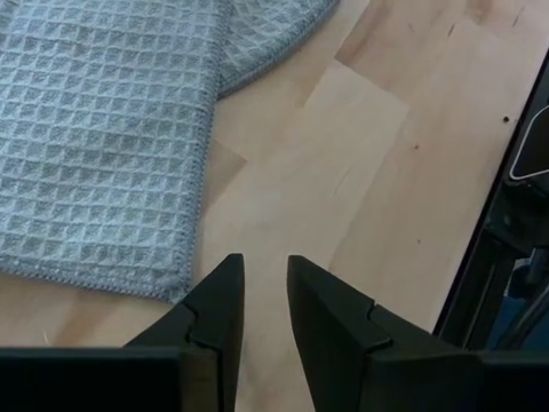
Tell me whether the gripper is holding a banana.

No, the gripper is not holding a banana.

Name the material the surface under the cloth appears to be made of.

Light-coloured wood

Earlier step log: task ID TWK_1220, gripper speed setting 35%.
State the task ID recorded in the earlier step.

TWK_1220

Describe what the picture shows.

Two black gripper fingers point toward a light wooden surface with a grey-blue waffle-textured cloth at the upper left and dark equipment beyond the right edge.

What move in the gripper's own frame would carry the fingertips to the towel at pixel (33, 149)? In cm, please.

left: 8.8 cm, up: 2.8 cm, forward: 4.8 cm

